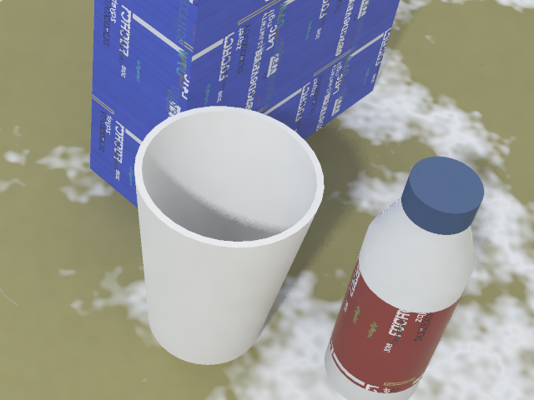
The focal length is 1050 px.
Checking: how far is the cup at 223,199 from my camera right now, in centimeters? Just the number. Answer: 49.4
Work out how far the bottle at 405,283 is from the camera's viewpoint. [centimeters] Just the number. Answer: 42.2
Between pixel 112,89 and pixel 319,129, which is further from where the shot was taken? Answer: pixel 319,129
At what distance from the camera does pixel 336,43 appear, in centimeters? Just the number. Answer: 55.7
